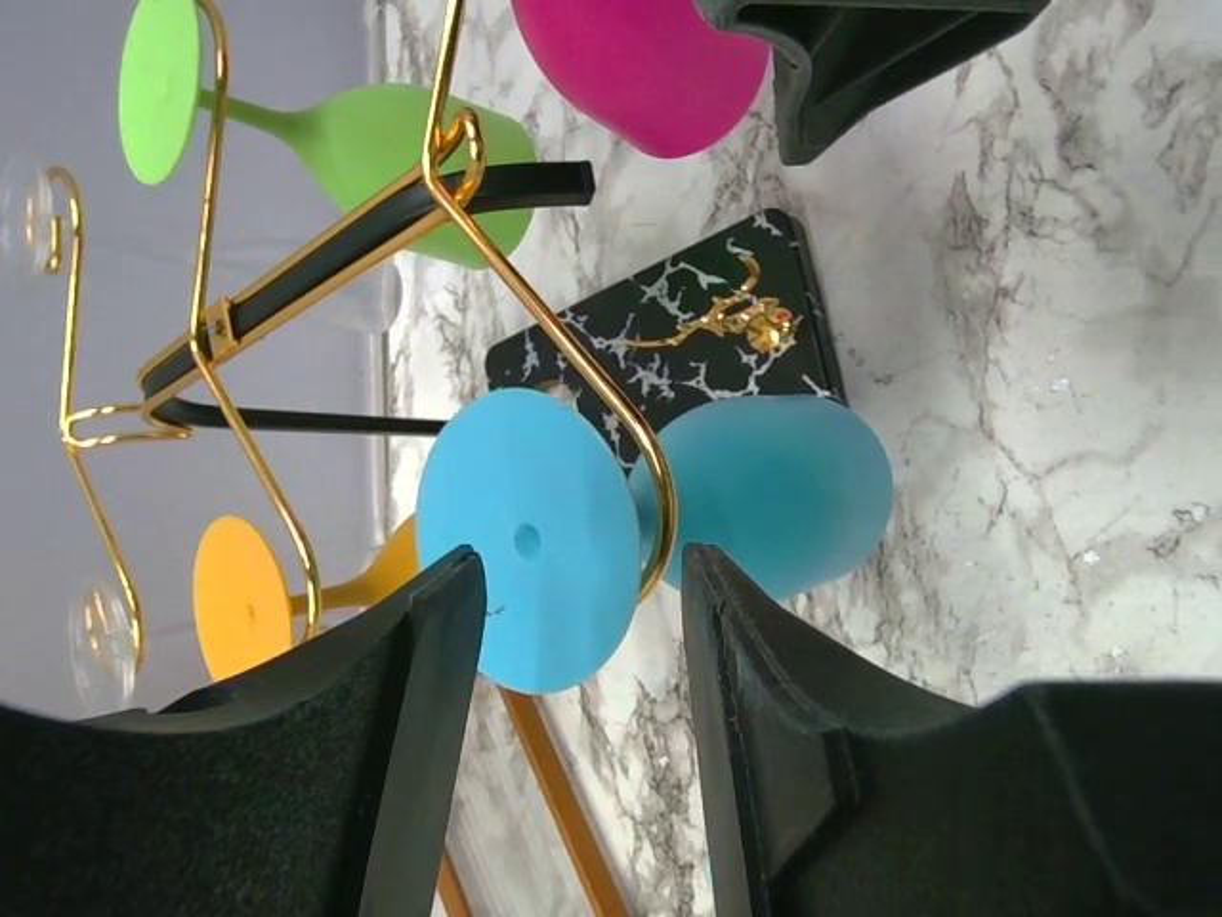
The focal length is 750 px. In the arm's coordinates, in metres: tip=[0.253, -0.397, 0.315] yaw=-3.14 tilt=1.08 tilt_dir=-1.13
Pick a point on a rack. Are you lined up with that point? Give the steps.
Rack: at (596, 381)
Where the gripper would land if lowered straight down: (653, 554)
Gap right in the picture ≈ -0.012 m
Gap up in the picture ≈ 0.040 m
Picture right, in the arm's axes = (cos(yaw), sin(yaw)) = (cos(-3.14), sin(-3.14)) = (-1.000, -0.002)
Picture up, in the arm's axes = (-sin(yaw), cos(yaw)) = (0.002, -1.000)
Move = gap right × picture right + gap up × picture up = -0.012 × (-1.000, -0.002) + 0.040 × (0.002, -1.000) = (0.012, -0.040) m
Goal = tip + move = (0.253, -0.397) + (0.012, -0.040) = (0.265, -0.437) m
Distance to move = √(0.012² + (-0.040)²) = 0.042 m
Lined up (within 0.02 m)? 0.042 ≥ 0.02, so no
